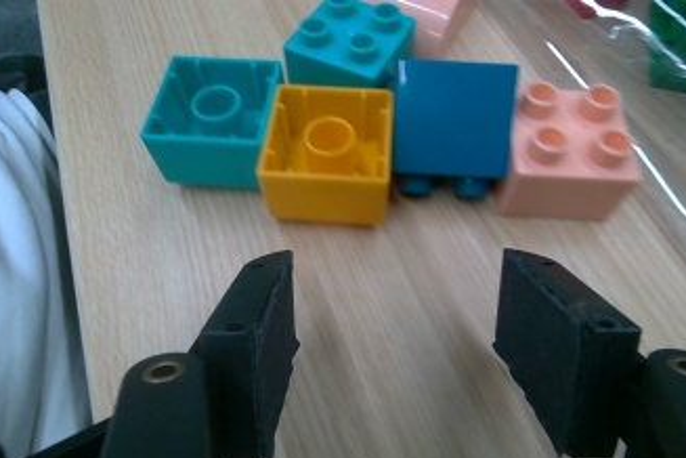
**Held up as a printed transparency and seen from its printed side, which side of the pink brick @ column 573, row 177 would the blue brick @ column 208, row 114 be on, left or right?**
left

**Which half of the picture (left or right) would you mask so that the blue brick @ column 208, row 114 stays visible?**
right

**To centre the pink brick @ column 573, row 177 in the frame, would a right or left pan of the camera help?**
right

